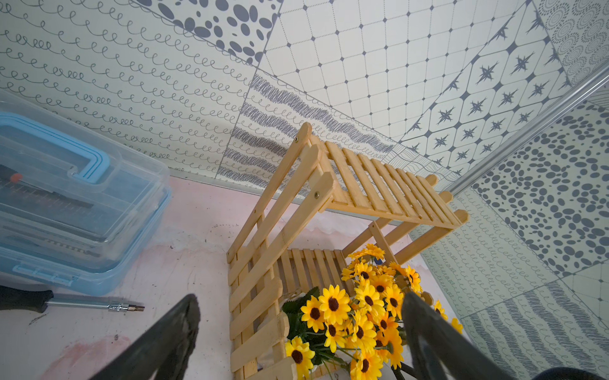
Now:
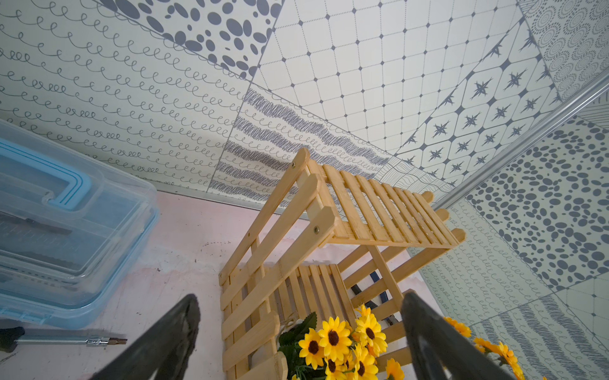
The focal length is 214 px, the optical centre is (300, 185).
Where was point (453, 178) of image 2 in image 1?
[459, 166]
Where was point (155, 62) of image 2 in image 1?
[166, 48]
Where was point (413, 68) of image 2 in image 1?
[417, 53]
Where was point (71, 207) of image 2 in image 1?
[93, 182]
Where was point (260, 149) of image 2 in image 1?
[266, 135]
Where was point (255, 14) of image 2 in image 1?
[261, 0]
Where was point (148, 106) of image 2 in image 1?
[160, 92]
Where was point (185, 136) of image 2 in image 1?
[194, 122]
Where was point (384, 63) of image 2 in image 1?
[388, 48]
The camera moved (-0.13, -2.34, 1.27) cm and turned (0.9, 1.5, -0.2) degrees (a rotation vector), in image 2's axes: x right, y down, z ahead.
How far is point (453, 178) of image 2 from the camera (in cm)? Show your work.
In image 1: (459, 166)
Lens distortion: small
Corrected for the turn = (459, 166) rotated by (-0.9, -1.5, 0.2) degrees = (450, 170)
Shift in y = 170 - 178 = -8 px, too small to triangulate
Depth: about 73.4 cm
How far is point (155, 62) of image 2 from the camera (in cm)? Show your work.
In image 1: (166, 48)
Lens distortion: small, but non-square pixels can throw off triangulation
Depth: about 32.4 cm
